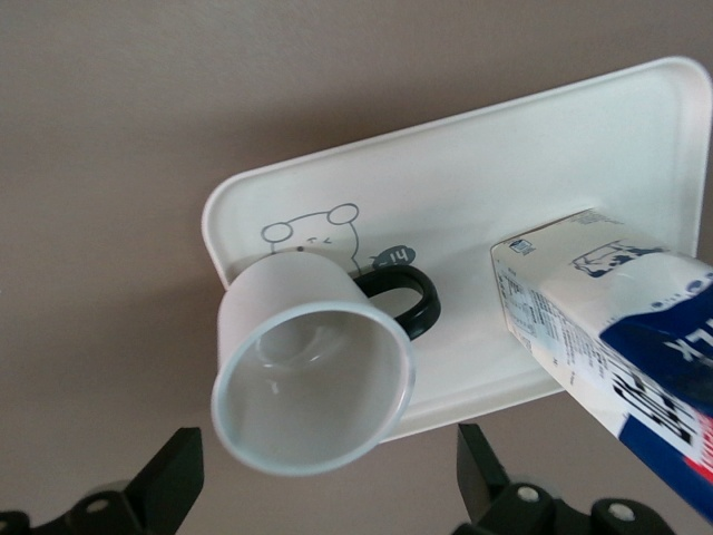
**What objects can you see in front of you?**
A mug, a tray and a carton.

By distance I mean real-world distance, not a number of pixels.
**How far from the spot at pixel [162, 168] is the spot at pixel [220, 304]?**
About 9.0 centimetres.

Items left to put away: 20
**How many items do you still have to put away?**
There are 20 items left to put away.

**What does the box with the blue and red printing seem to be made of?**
It seems to be made of coated cardboard.

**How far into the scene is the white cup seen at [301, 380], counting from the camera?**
About 27.3 centimetres.

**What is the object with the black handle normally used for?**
It is normally used for holding drinks.

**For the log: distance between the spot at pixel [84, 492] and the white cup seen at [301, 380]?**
About 20.6 centimetres.

